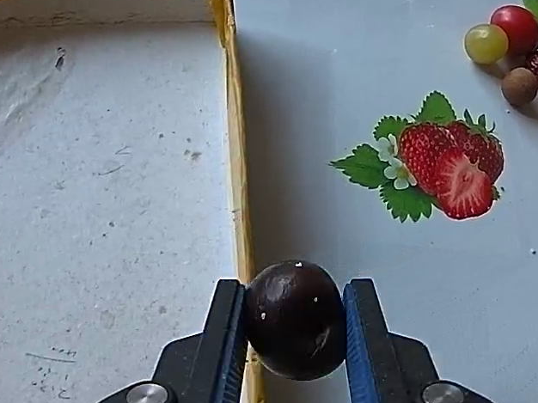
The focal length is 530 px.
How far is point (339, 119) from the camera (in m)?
0.27
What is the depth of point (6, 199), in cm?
21.7
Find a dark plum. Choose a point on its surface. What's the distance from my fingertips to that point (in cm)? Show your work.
Where the fingertips would meet: pixel (291, 297), depth: about 13.1 cm
Dark plum: pixel (296, 320), depth: about 10.7 cm
Ahead = object depth - fingertip depth = 10.7 - 13.1 = -2.4 cm
Right of the fingertips: about 0.1 cm
Down from the fingertips: about -0.1 cm
Total distance = sqrt(ahead^2 + right^2 + down^2) = sqrt((-2.4)^2 + 0.1^2 + (-0.1)^2) = 2.4 cm
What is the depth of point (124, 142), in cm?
23.9
